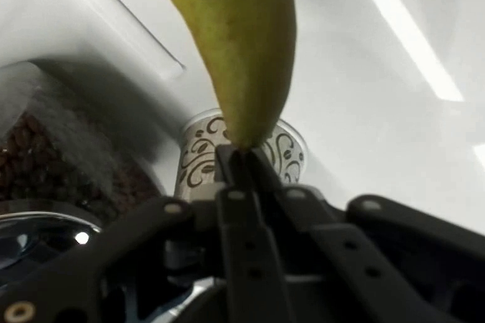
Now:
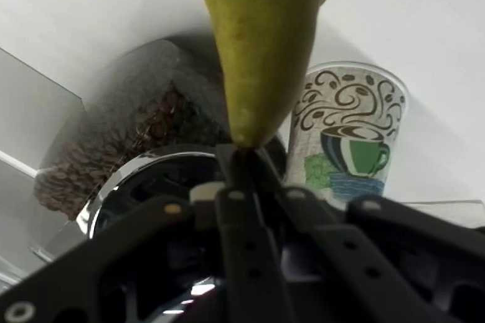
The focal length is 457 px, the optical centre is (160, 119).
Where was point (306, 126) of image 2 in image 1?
[194, 182]
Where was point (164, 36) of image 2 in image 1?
[28, 57]
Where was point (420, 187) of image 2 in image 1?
hidden
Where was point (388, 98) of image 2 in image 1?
[287, 155]
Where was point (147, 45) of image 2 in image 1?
[7, 66]
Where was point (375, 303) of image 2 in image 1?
on the gripper
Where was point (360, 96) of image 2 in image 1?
hidden
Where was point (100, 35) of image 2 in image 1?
out of view
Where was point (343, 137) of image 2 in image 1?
hidden
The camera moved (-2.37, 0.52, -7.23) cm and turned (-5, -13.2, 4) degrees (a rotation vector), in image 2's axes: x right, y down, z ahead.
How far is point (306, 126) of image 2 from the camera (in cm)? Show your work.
Same point in image 1: (194, 182)
Lens distortion: small
Corrected for the turn = (194, 182) rotated by (5, 13.2, -4) degrees = (306, 137)
Parallax in y = 137 - 126 = 11 px
Pixels from centre = 137 - 119 = 18 px
Depth = (focal length * move down - pixels from centre * move ahead) / parallax = (457 * 0.52 - 18 * (-7.23)) / 11 = (237.64 - (-130.14)) / 11 = 367.78 / 11 = 33.4 cm
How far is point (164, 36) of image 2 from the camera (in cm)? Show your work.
Same point in image 1: (28, 57)
Lens distortion: small
Corrected for the turn = (28, 57) rotated by (5, 13.2, -4) degrees = (130, 25)
Parallax in x = 130 - 164 = -34 px
Pixels from centre = 130 - 160 = -30 px
Depth = (focal length * move right - pixels from centre * move ahead) / parallax = (457 * (-2.37) - (-30) * (-7.23)) / (-34) = (-1083.09 - 216.9) / (-34) = -1299.99 / (-34) = 38.2 cm
